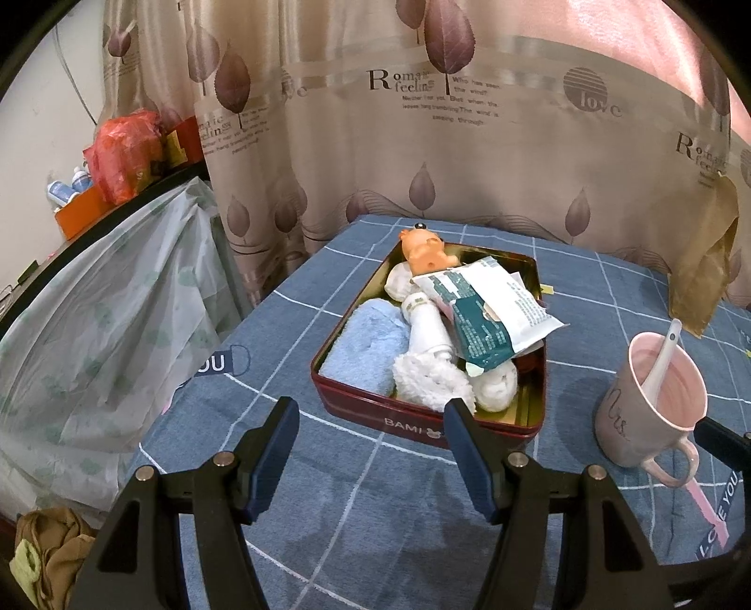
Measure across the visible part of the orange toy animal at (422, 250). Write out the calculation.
Actual span ~ 4.2 cm
Opposite edges: (405, 258), (443, 242)
Span in the image = sqrt((443 - 405)**2 + (258 - 242)**2) = 41 px
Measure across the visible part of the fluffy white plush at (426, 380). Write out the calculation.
Actual span ~ 5.7 cm
Opposite edges: (392, 369), (474, 395)
Span in the image = sqrt((474 - 392)**2 + (395 - 369)**2) = 86 px
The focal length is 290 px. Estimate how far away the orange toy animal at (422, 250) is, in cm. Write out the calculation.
Depth = focal length * actual span / span in the image = 290 * 4.2 / 41 = 29.7 cm
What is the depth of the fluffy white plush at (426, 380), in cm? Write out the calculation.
Depth = focal length * actual span / span in the image = 290 * 5.7 / 86 = 19.2 cm
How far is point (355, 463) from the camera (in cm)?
19.9
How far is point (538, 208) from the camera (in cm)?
40.0
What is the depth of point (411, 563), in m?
0.137
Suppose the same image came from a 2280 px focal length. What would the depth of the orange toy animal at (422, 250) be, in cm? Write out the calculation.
Depth = focal length * actual span / span in the image = 2280 * 4.2 / 41 = 233.6 cm
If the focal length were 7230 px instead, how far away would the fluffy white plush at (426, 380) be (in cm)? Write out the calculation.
Depth = focal length * actual span / span in the image = 7230 * 5.7 / 86 = 479.2 cm
